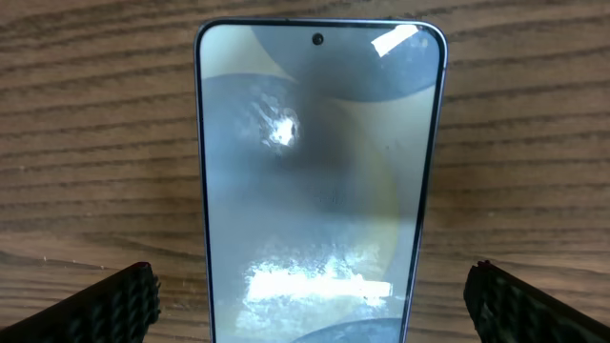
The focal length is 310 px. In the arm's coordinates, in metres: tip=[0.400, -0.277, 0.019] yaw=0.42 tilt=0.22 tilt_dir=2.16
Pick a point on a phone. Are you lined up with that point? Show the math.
Phone: at (320, 87)
Where the gripper would land: (304, 255)
Offset right in the picture: about 0.005 m
Offset up in the picture: about 0.058 m
Picture right, in the arm's axes = (cos(yaw), sin(yaw)) = (cos(0.42), sin(0.42)) = (0.913, 0.408)
Picture up, in the arm's axes = (-sin(yaw), cos(yaw)) = (-0.408, 0.913)
Move = offset right * picture right + offset up * picture up = 0.005 * (0.913, 0.408) + 0.058 * (-0.408, 0.913) = (-0.019, 0.055) m
Target = tip + move = (0.400, -0.277) + (-0.019, 0.055) = (0.381, -0.222) m
Length of the move = sqrt((-0.019)^2 + 0.055^2) = 0.058 m
Lined up (within 0.02 m)? 0.058 >= 0.02, so no
